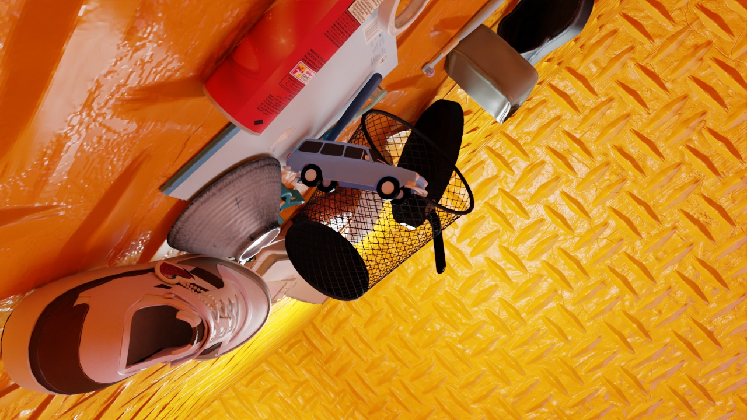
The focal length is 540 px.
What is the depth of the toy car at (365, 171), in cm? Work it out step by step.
Edges: (285, 165), (427, 182)
Actual size parallel to the image plane ≈ 15.0 cm
Size in pixels = √((427 - 285)² + (182 - 165)²) = 143 px
Depth = focal length × actual size / size in pixels = 540 × 15.0 / 143 = 56.6 cm
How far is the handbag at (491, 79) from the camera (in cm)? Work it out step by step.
Edges: (459, 42), (523, 102)
Actual size parallel to the image plane ≈ 12.8 cm
Size in pixels = √((523 - 459)² + (102 - 42)²) = 88 px
Depth = focal length × actual size / size in pixels = 540 × 12.8 / 88 = 78.5 cm
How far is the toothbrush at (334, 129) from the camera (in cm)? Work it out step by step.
Edges: (375, 72), (306, 186)
Actual size parallel to the image plane ≈ 14.9 cm
Size in pixels = √((375 - 306)² + (186 - 72)²) = 133 px
Depth = focal length × actual size / size in pixels = 540 × 14.9 / 133 = 60.5 cm
